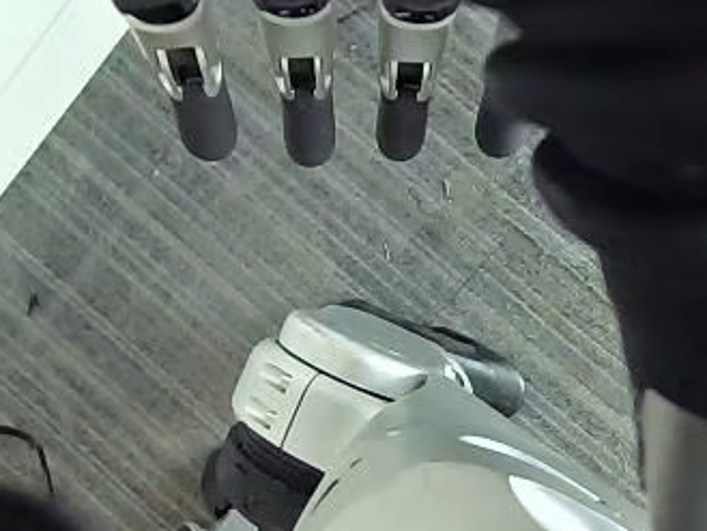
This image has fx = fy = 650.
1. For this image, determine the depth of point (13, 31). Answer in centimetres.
46.4 cm
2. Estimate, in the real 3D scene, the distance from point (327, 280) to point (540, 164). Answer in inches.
23.8 in
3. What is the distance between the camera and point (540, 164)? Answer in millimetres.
70 mm
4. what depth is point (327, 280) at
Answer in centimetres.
67.2 cm
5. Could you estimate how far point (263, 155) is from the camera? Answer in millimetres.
675 mm
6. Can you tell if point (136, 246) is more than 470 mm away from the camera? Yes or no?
Yes
